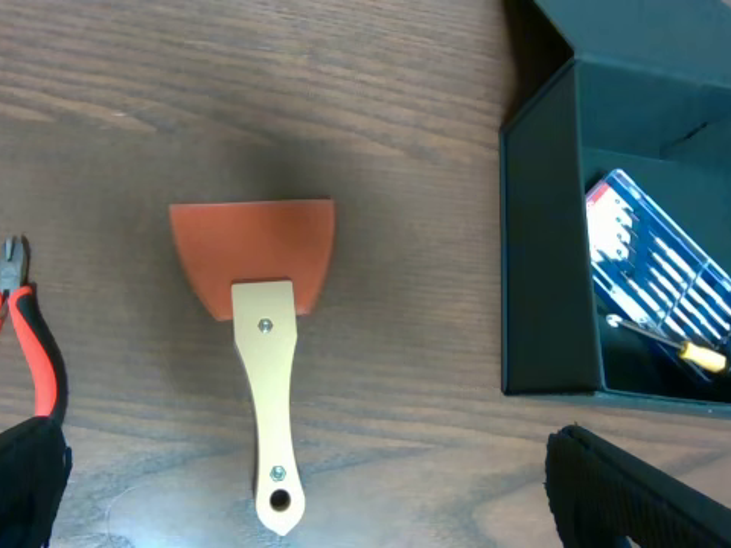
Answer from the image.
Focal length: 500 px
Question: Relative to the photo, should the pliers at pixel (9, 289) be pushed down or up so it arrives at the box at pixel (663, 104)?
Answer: up

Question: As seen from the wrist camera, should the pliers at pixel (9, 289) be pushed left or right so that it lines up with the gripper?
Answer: right

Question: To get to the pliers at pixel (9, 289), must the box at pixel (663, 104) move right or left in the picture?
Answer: left

